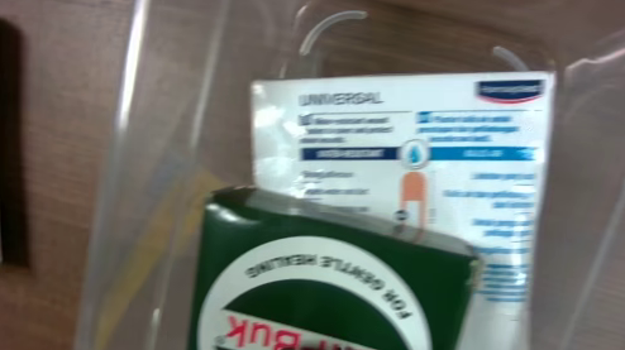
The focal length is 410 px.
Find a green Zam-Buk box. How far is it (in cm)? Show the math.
Location: (315, 284)
Opposite edges: (194, 305), (456, 339)
Size in pixels = sqrt((456 - 194)^2 + (339 - 305)^2) = 264 px
Actual size: about 6.4 cm
Distance = focal length * actual size / size in pixels = 410 * 6.4 / 264 = 9.9 cm
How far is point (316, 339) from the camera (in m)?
0.097
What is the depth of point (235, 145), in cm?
19.0
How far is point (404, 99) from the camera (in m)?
0.107
